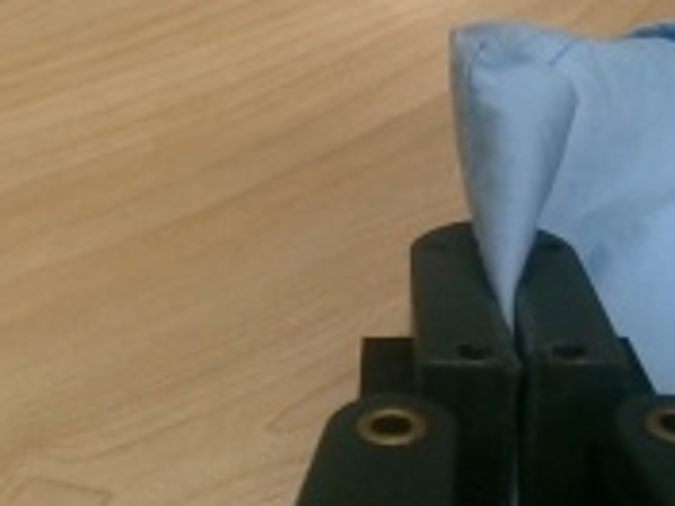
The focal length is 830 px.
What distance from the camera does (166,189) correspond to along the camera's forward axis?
23.1 centimetres

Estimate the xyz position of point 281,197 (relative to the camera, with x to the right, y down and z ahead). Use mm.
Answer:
(-15, -15, 228)

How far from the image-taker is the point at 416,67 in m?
0.25

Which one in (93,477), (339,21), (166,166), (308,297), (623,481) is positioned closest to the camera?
(623,481)

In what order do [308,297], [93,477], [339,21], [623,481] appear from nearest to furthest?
1. [623,481]
2. [93,477]
3. [308,297]
4. [339,21]

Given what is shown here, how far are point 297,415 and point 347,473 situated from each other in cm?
13.2

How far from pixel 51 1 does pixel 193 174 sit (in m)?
0.08

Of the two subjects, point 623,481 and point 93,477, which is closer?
point 623,481

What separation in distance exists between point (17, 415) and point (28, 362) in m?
0.01

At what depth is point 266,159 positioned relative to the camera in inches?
9.25

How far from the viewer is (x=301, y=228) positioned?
22.4cm

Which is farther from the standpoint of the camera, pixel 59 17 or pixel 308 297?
pixel 59 17

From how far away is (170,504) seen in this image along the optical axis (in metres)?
0.19

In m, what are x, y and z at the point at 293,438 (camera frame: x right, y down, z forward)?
(-0.010, 0.043, 0.195)

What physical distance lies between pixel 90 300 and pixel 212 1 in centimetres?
10.8

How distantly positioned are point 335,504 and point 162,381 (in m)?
0.14

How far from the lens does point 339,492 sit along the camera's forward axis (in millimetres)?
65

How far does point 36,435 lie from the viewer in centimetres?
19.7

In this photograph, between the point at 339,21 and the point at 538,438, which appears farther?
the point at 339,21

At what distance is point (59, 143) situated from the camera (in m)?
0.24

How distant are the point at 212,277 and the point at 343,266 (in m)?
0.03

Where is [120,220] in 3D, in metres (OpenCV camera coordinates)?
(-0.057, -0.009, 0.226)

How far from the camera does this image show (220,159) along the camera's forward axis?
0.23m
